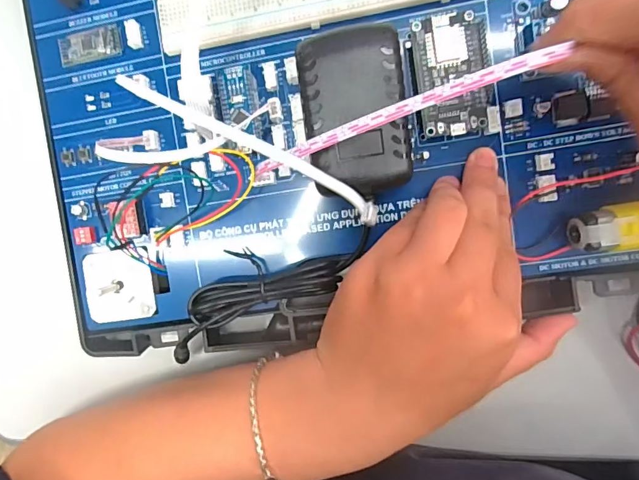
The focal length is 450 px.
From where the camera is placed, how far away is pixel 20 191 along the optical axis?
328mm

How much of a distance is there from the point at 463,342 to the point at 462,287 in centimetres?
2.2

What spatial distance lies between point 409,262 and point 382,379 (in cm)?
5.0

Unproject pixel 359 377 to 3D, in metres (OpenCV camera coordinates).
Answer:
(0.016, 0.059, 0.196)

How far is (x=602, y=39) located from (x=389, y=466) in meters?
0.21

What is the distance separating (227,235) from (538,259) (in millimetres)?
169

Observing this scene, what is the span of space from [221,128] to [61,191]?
0.13m

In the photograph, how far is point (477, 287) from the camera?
0.19m

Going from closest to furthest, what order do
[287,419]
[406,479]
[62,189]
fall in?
1. [287,419]
2. [406,479]
3. [62,189]

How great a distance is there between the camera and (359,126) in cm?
18.4

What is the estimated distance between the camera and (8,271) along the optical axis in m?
0.32

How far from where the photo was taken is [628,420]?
287 mm

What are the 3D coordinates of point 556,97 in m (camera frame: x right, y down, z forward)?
(0.117, -0.071, 0.242)

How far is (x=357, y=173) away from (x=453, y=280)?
6.9cm

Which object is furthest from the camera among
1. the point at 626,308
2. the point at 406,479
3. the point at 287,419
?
the point at 626,308

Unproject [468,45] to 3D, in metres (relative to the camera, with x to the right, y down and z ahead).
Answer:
(0.071, -0.095, 0.231)

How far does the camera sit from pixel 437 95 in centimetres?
17.2

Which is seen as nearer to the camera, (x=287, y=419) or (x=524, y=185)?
(x=287, y=419)

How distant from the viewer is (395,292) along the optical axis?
191 mm

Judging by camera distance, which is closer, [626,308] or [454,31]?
[454,31]

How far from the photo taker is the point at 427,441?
0.29 metres

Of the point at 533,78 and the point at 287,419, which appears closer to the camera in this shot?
the point at 287,419

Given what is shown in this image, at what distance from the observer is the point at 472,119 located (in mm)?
234
